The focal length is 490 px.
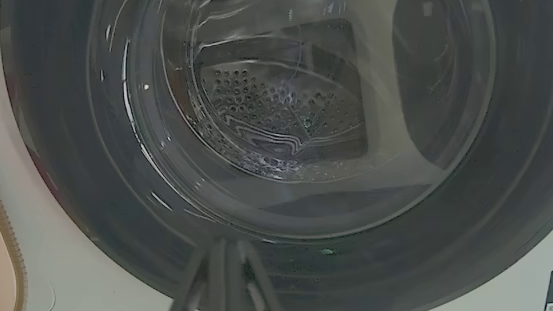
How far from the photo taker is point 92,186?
0.424m

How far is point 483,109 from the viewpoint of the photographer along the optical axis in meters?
0.430

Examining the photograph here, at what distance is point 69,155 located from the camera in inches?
16.14

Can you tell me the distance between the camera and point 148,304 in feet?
1.739

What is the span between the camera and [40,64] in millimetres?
380

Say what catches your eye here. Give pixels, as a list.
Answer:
- perforated steel drum (277, 95)

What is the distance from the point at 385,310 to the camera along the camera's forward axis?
47.6 centimetres

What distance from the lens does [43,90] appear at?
1.271 feet

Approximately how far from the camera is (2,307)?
39.8 cm
